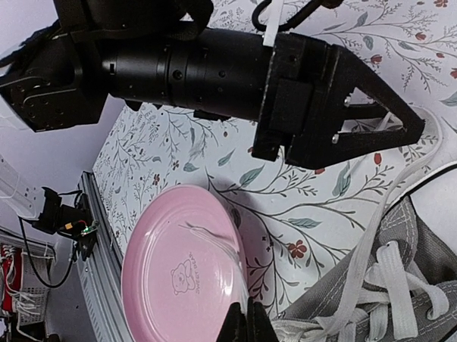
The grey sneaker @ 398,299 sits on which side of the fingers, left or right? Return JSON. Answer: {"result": "right"}
